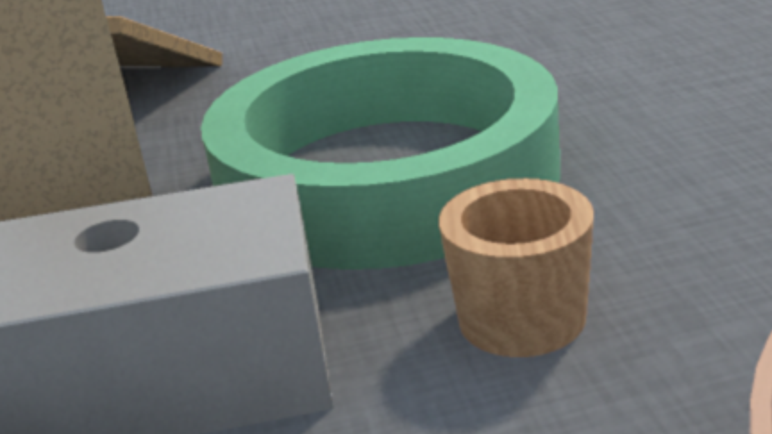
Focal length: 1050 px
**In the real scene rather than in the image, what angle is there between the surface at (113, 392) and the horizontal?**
90°

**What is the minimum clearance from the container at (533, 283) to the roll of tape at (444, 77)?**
17 mm

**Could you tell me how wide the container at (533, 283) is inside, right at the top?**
24 mm

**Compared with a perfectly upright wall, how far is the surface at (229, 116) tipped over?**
90°

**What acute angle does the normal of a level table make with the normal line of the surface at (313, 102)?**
90°

